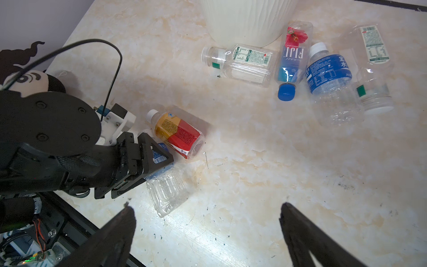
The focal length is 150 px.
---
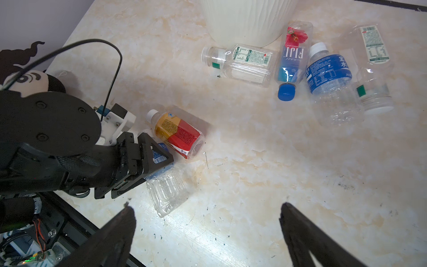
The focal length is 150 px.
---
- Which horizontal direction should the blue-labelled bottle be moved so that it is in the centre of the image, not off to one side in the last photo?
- left
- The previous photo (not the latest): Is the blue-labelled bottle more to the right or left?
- right
